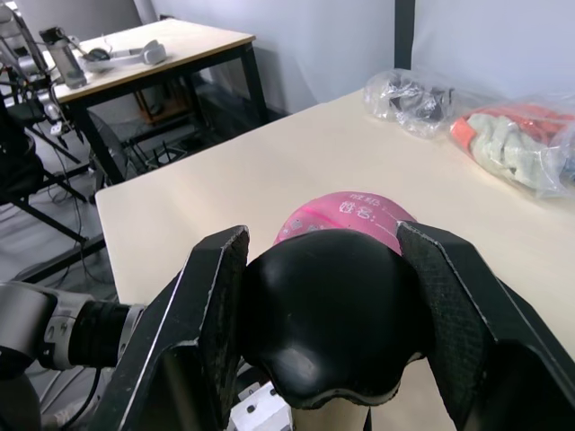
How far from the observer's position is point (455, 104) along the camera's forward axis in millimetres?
707

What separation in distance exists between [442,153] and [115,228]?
632 millimetres

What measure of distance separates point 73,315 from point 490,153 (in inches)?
23.93

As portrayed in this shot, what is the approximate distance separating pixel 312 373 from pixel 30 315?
341 mm

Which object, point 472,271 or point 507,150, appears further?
point 507,150

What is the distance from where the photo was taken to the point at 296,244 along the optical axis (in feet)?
0.287

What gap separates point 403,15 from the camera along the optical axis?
3.229ft

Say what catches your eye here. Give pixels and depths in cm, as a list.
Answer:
- black handle (329, 315): 7.0 cm

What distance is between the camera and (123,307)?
33.6 centimetres

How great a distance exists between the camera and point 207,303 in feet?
0.203

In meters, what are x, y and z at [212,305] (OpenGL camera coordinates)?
(-0.014, -0.017, -0.063)

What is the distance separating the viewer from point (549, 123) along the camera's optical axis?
568 mm

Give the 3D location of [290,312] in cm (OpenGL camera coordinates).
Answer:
(0.1, -2.1, -7.2)

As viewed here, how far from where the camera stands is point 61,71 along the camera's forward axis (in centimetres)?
129.5

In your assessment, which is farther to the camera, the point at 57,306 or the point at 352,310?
the point at 57,306

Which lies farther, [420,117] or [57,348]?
[420,117]

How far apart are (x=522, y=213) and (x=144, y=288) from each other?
0.572 m

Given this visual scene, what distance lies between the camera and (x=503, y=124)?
1.921 ft
